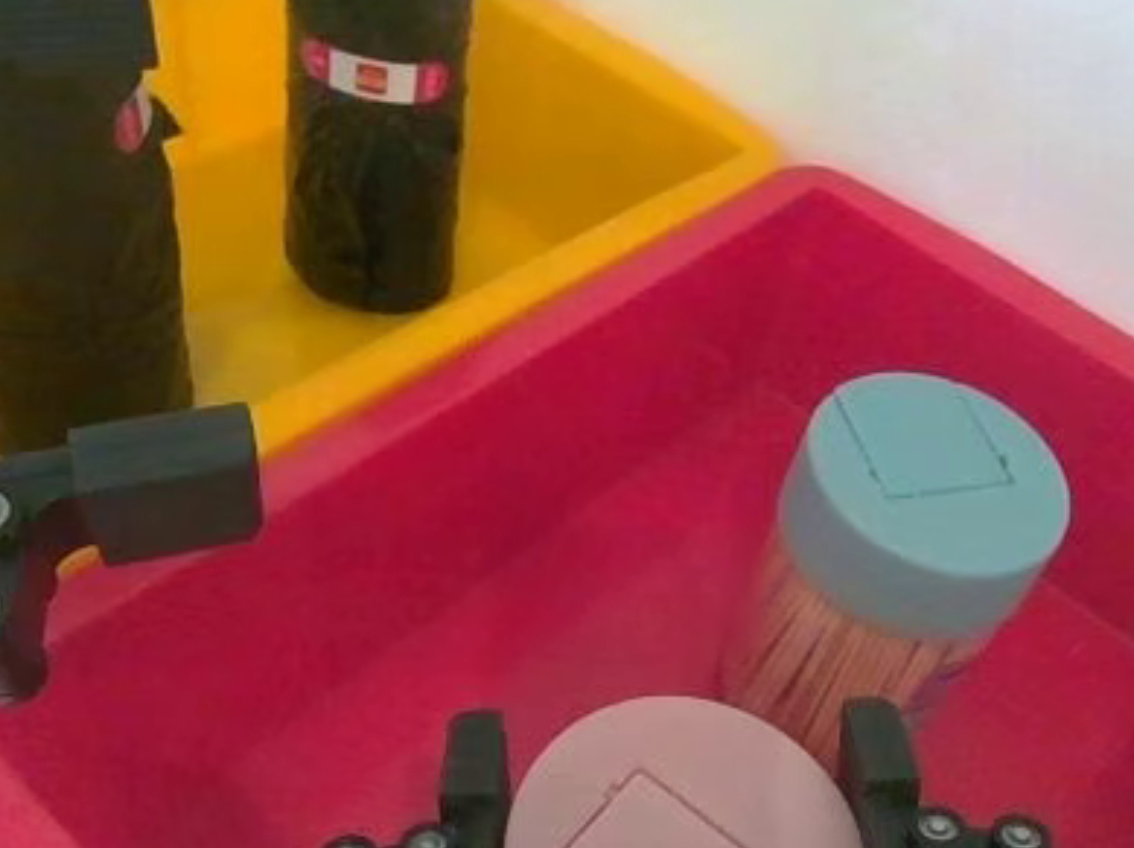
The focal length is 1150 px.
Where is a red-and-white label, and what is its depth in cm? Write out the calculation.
Position in the image: (392, 83)
Endpoints: (304, 63), (444, 90)
Apparent size = sqrt((444 - 304)**2 + (90 - 63)**2) = 143 px
Real size ~ 3.3 cm
Distance from the camera = focal length * real size / apparent size = 1150 * 3.3 / 143 = 26.5 cm
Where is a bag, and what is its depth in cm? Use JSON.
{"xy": [42, 179], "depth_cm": 21.0}
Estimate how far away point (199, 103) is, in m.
0.333
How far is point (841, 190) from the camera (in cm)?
28.0
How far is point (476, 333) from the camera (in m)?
0.229
